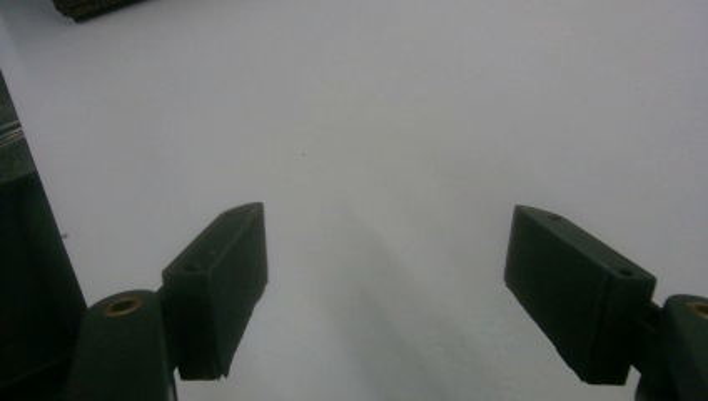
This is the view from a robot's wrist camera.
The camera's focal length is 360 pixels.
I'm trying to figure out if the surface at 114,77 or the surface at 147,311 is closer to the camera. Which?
The surface at 147,311 is the nearer one.

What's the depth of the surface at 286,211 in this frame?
Close to 20.0 centimeters.

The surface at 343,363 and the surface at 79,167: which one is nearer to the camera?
The surface at 343,363 is the nearer one.

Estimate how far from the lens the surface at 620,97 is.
That's 23.8 centimeters.

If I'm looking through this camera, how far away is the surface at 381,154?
About 21.8 centimeters.

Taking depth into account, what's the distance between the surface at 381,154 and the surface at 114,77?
Around 20.6 centimeters.

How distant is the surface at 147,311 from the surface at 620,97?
Close to 28.8 centimeters.

